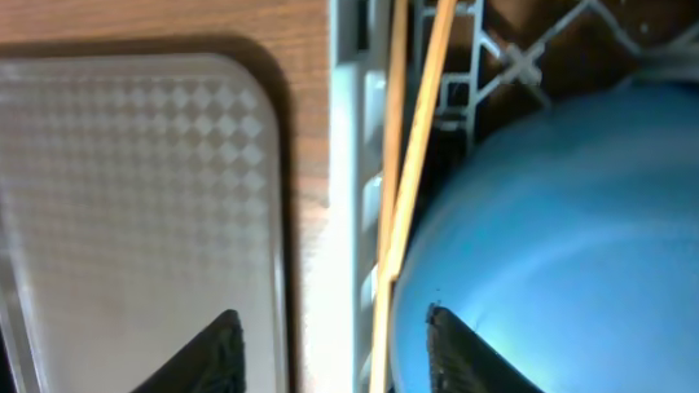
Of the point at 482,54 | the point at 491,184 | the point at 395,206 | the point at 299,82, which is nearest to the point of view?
the point at 491,184

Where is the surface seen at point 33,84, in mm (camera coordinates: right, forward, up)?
(-244, 308, 86)

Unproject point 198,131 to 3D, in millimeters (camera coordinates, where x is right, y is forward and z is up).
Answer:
(-100, 273, 43)

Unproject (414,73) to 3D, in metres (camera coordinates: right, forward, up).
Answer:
(0.032, 0.207, 0.061)

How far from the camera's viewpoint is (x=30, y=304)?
1.247 feet

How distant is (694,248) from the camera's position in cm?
11.2

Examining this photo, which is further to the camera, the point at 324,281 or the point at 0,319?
the point at 0,319

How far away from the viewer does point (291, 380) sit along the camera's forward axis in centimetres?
30.5

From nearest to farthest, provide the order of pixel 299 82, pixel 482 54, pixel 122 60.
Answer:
pixel 482 54, pixel 299 82, pixel 122 60

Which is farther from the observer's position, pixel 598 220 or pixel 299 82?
pixel 299 82

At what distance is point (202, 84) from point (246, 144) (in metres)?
0.048

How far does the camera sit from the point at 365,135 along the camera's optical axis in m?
0.158

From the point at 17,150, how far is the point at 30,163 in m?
0.016

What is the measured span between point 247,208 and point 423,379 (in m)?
0.165

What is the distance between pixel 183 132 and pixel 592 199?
243 mm

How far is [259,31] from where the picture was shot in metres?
0.244

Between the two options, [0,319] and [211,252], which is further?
[0,319]

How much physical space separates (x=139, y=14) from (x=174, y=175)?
10.8 centimetres

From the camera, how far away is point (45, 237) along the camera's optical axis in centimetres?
34.9

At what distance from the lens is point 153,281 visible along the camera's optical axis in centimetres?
32.1

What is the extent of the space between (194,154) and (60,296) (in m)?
0.213

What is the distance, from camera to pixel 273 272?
0.282 meters

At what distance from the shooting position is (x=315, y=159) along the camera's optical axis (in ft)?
0.833
